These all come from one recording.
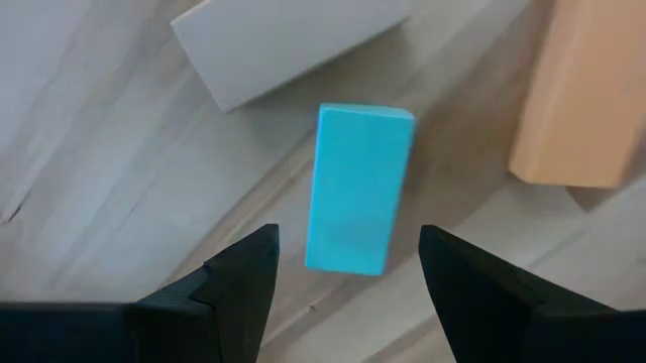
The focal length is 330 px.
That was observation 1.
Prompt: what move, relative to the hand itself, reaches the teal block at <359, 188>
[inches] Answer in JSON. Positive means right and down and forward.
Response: {"right_in": 0.0, "down_in": -0.8, "forward_in": -0.2}

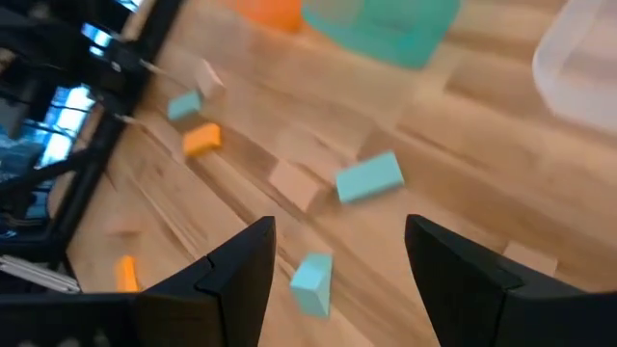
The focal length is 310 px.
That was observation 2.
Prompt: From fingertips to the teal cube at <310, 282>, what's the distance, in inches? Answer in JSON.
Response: {"result_in": 8.0}

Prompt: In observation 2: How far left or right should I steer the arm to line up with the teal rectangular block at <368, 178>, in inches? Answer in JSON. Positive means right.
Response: {"right_in": 1.5}

